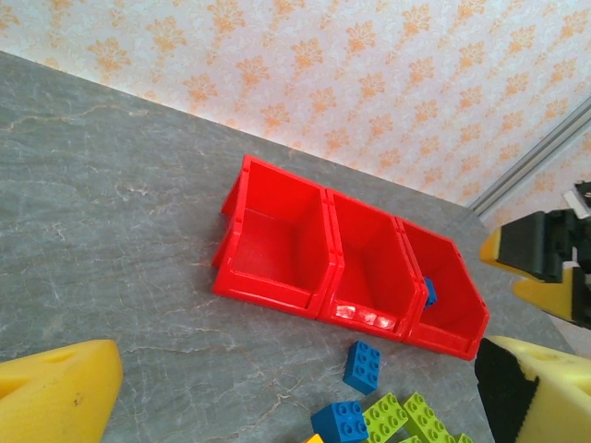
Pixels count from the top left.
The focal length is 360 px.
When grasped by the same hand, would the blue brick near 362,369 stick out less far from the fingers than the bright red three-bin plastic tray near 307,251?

yes

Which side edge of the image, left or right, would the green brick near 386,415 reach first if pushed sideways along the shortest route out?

right

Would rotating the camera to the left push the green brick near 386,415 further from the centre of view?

yes

